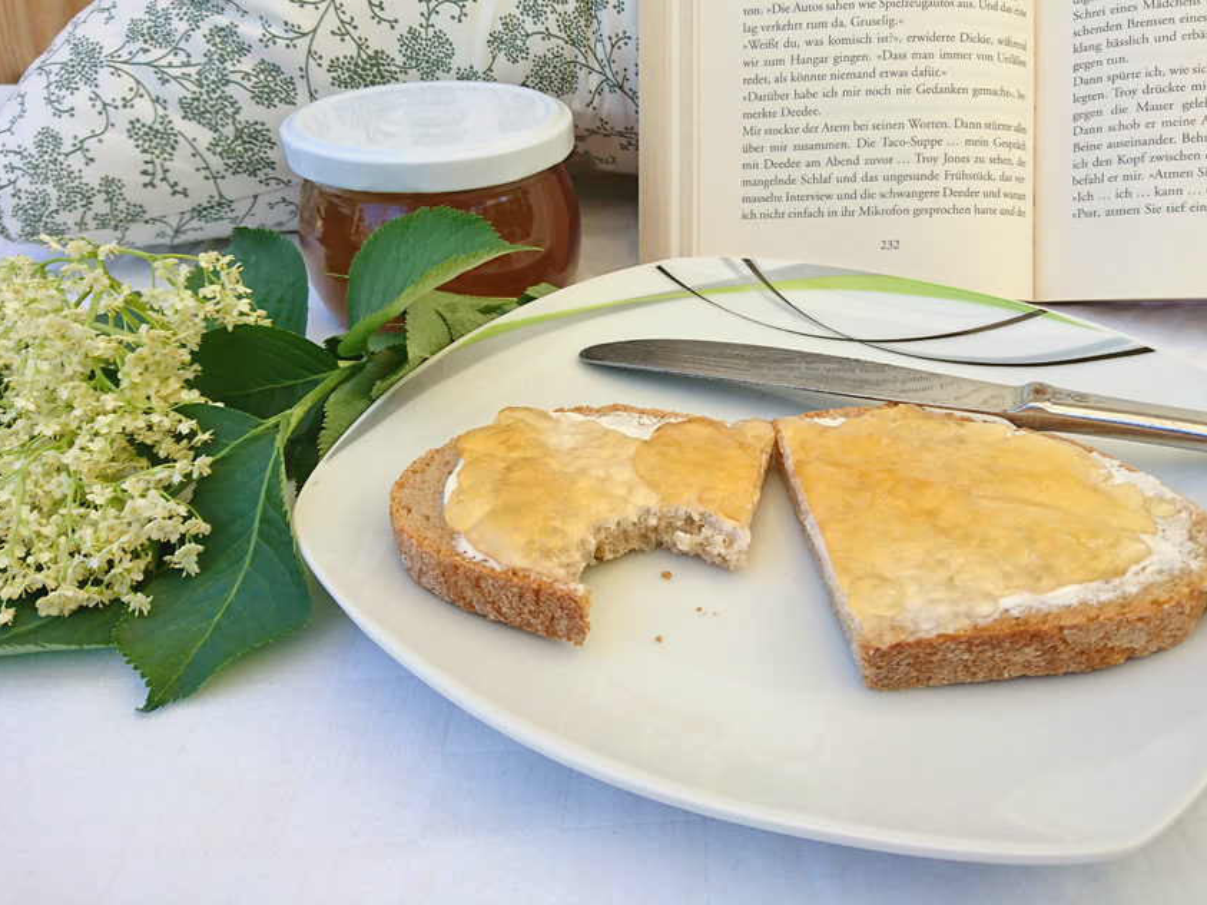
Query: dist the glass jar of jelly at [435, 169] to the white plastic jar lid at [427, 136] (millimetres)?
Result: 21
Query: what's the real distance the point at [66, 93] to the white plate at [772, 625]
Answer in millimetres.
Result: 304
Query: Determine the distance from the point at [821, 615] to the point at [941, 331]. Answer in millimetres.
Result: 124
